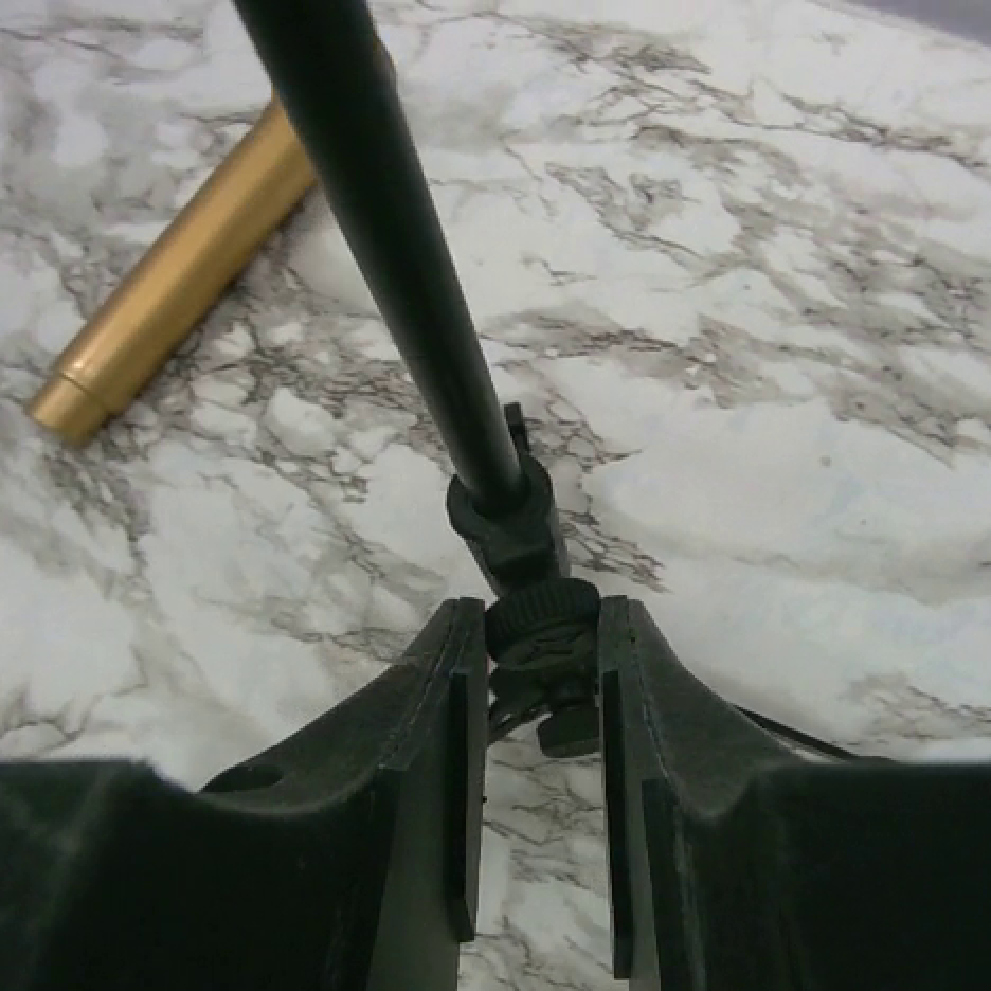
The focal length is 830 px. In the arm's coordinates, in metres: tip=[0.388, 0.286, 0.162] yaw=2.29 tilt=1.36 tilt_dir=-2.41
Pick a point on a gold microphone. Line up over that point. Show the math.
Gold microphone: at (259, 185)
Where the gripper would land: (547, 622)
Gap right in the picture ≈ -0.142 m
Gap up in the picture ≈ 0.248 m
Picture right, in the arm's axes = (cos(yaw), sin(yaw)) = (cos(2.29), sin(2.29)) = (-0.659, 0.752)
Picture up, in the arm's axes = (-sin(yaw), cos(yaw)) = (-0.752, -0.659)
Move = gap right × picture right + gap up × picture up = -0.142 × (-0.659, 0.752) + 0.248 × (-0.752, -0.659) = (-0.093, -0.270) m
New position = tip + move = (0.388, 0.286) + (-0.093, -0.270) = (0.295, 0.016) m
Distance to move = √((-0.093)² + (-0.270)²) = 0.286 m
Lined up to begin with (within 0.02 m)? 0.286 ≥ 0.02, so no
